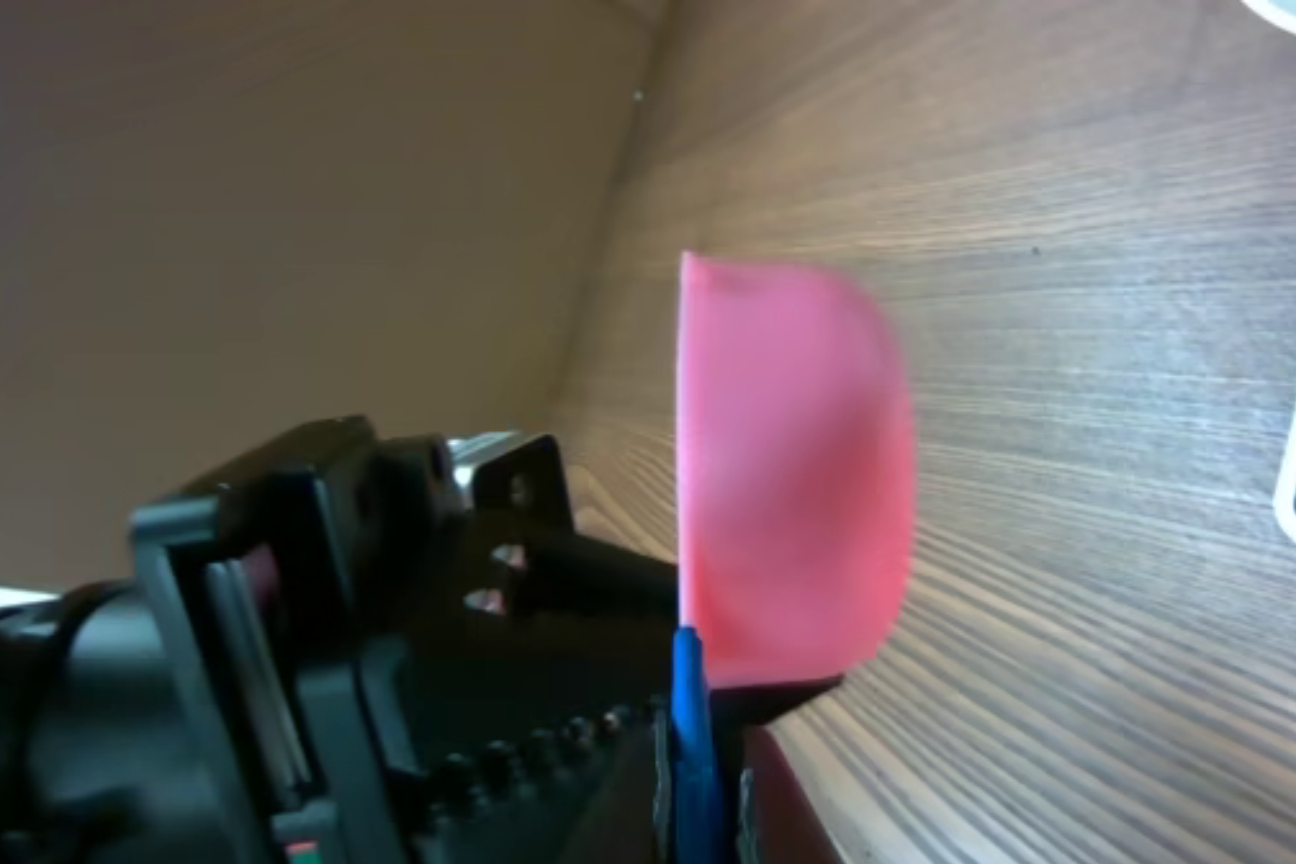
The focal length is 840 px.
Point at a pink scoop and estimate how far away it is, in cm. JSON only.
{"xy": [795, 410], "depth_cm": 12.2}
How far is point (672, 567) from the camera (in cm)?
16.7
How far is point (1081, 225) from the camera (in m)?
0.315
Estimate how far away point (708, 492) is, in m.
0.117
